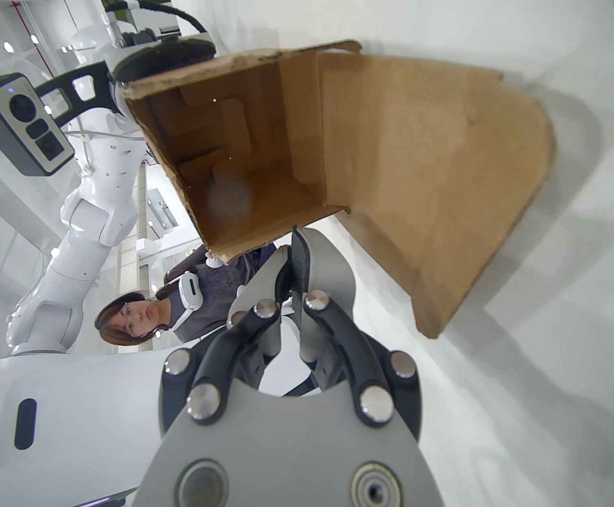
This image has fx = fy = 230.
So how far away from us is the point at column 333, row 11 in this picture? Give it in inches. Estimated at 2.9 in.
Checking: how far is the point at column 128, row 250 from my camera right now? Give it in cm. Looks like 571.8 cm.
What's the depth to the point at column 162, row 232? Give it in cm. It's 623.3 cm away.
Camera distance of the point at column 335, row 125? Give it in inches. 3.9 in or so.
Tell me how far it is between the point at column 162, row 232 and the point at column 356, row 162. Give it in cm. roughly 721.7 cm
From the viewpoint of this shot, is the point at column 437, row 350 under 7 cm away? Nope.
